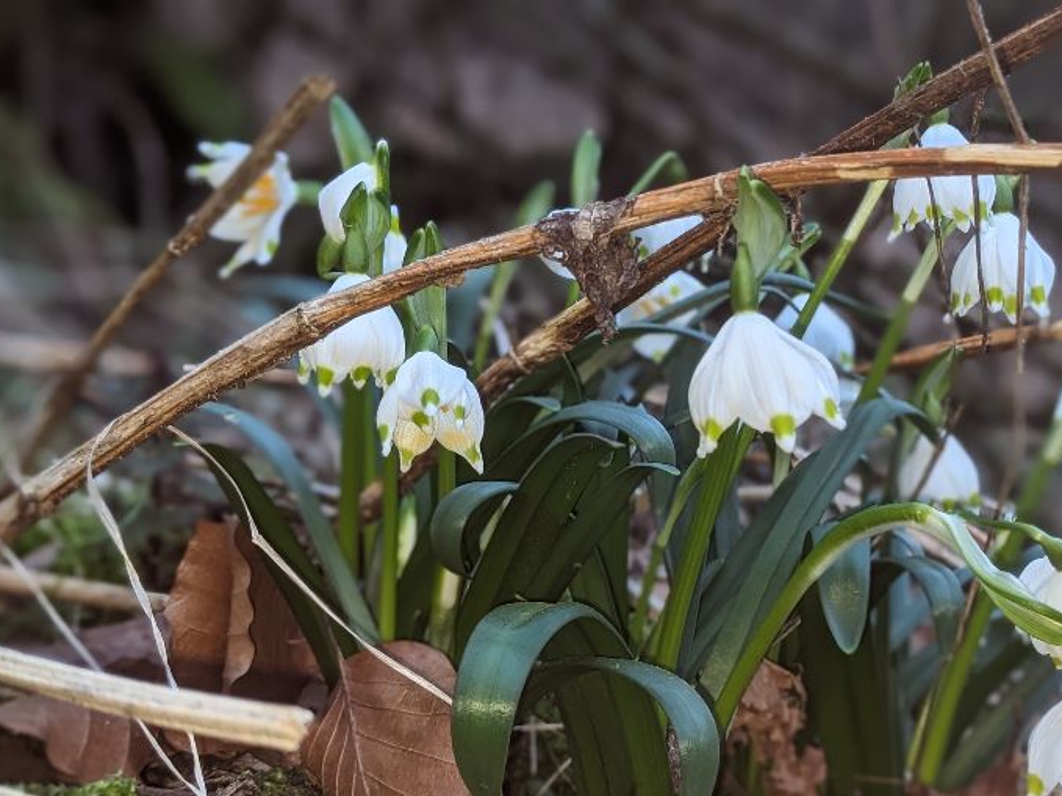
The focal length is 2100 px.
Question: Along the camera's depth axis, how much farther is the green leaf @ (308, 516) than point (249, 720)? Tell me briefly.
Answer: Approximately 8 centimeters.

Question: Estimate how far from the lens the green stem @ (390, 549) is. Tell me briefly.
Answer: About 39 centimeters from the camera.

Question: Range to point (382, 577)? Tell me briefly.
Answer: 40 centimeters.

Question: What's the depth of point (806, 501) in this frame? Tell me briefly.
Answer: It's about 37 centimeters away.

